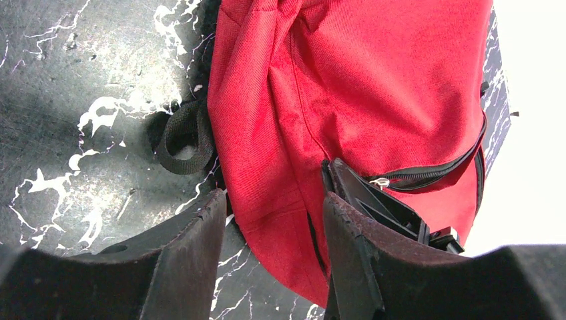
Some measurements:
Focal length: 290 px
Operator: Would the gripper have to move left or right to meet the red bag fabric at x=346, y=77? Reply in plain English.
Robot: Going by the photo, right.
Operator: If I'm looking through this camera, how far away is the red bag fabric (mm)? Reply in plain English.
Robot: 209 millimeters, roughly.
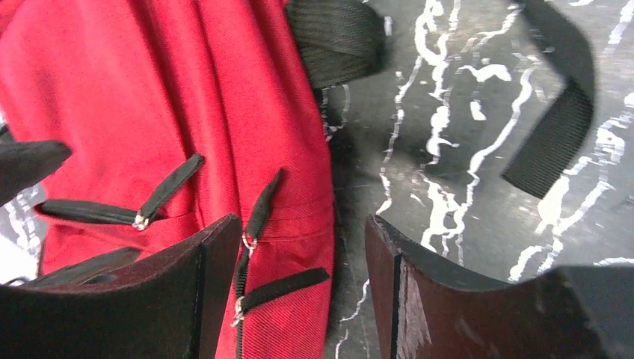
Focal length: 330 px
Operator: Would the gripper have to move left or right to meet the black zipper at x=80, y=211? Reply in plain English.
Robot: Going by the photo, left.
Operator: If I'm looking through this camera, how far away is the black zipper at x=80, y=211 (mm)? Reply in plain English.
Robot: 225 millimeters, roughly.
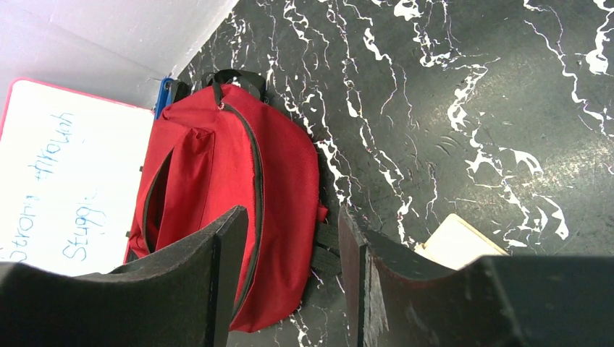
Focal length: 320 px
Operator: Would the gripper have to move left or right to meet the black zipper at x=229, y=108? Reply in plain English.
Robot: Going by the photo, left.
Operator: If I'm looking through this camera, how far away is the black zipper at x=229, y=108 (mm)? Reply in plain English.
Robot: 396 millimeters, roughly.
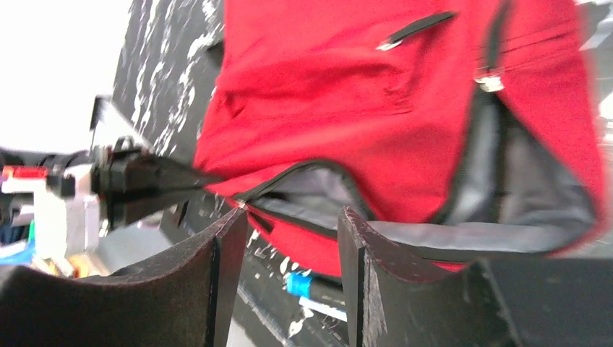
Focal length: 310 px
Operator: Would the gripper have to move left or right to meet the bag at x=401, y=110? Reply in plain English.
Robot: Going by the photo, right.
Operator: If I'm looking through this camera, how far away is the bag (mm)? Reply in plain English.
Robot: 243 millimeters, roughly.
